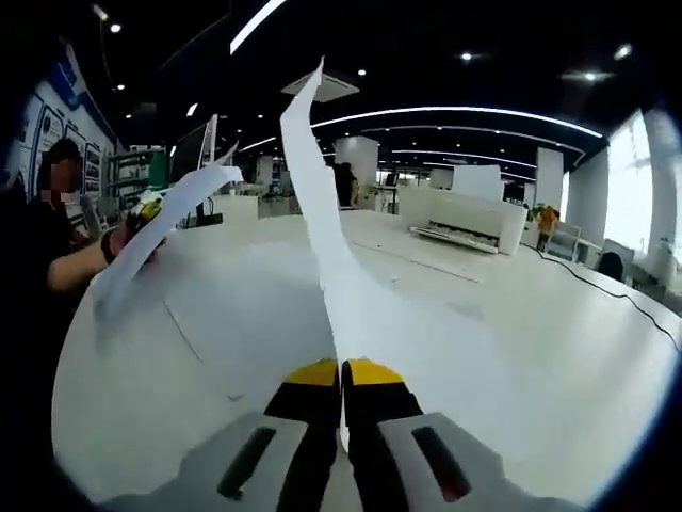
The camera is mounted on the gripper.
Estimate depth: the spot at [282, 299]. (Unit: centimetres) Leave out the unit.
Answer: 25.5
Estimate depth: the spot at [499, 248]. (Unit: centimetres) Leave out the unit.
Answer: 53.3
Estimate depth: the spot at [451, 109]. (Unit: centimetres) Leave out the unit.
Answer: 296.0
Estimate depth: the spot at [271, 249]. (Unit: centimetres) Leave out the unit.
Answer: 43.8
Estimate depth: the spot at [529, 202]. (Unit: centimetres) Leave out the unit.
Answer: 404.9
